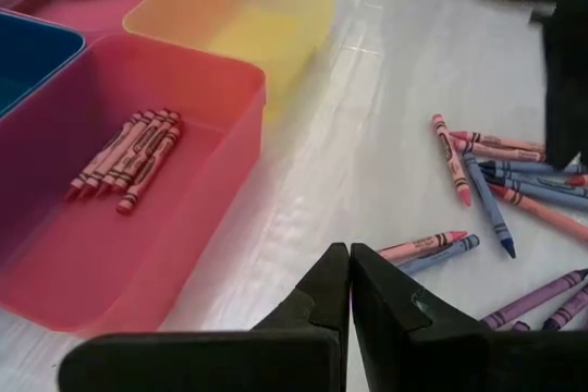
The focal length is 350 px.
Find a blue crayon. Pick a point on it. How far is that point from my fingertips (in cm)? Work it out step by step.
Where the fingertips would meet: at (348, 261), depth ~ 11.0 cm
Blue crayon: at (490, 205), depth ~ 26.0 cm
Ahead = object depth - fingertip depth = 26.0 - 11.0 = 15.0 cm
Right of the fingertips ~ 11.9 cm
Down from the fingertips ~ -1.5 cm
Straight-line distance = sqrt(ahead**2 + right**2 + down**2) = sqrt(15.0**2 + 11.9**2 + (-1.5)**2) = 19.2 cm
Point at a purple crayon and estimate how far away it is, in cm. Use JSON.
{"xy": [582, 298], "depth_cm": 22.3}
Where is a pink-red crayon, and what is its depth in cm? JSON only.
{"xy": [439, 124], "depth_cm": 30.6}
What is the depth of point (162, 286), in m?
0.186
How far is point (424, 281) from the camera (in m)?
0.230
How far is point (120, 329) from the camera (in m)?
0.159
